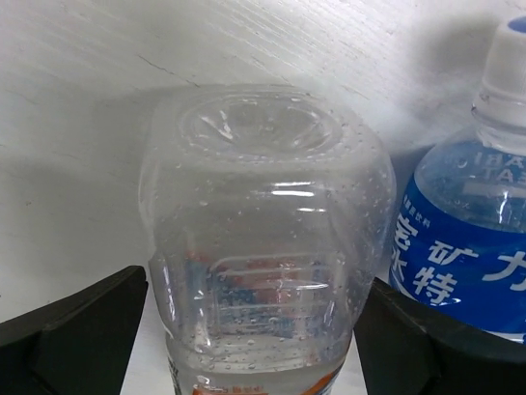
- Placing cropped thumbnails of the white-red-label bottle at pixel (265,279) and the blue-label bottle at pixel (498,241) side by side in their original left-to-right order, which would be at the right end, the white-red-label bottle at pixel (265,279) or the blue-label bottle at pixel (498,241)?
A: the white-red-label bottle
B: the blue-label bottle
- B
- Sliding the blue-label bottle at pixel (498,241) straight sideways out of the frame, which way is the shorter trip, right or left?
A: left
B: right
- B
